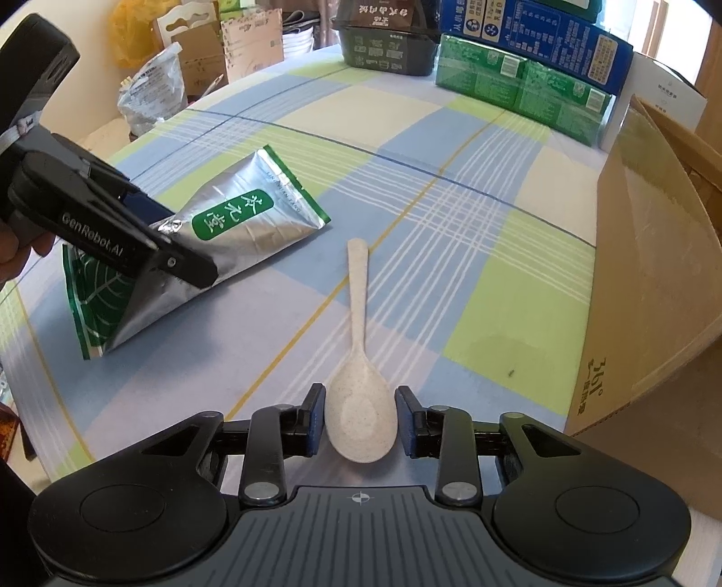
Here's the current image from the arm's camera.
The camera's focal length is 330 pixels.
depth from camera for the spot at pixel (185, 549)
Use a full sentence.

The camera is separated from the spot at pixel (185, 549) by 3.8 centimeters.

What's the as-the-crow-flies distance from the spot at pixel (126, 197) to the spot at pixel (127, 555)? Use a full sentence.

The segment joining the spot at pixel (126, 197) and the spot at pixel (127, 555) has a length of 23.1 centimeters.

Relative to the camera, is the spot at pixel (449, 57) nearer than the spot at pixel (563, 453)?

nope

